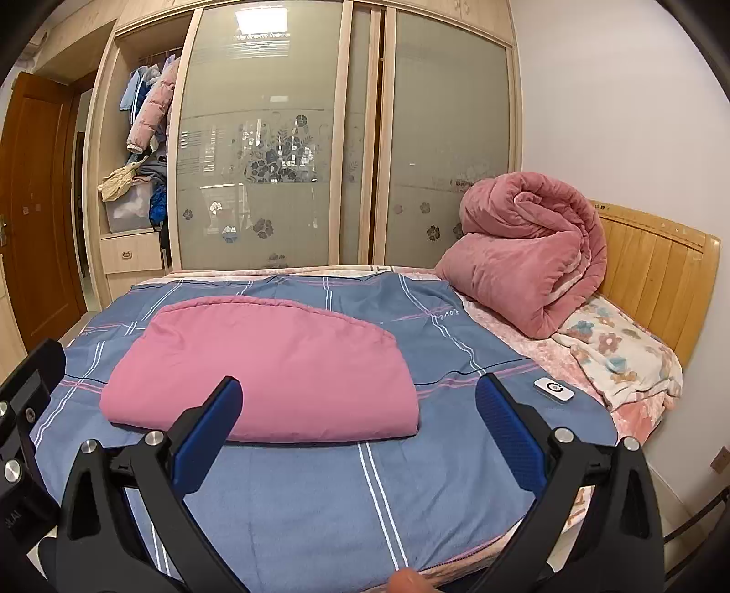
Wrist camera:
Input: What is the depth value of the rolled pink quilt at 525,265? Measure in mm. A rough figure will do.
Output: 747
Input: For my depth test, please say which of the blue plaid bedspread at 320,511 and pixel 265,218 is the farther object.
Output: pixel 265,218
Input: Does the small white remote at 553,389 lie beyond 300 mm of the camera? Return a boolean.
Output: True
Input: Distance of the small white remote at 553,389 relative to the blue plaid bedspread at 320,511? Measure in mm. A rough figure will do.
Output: 523
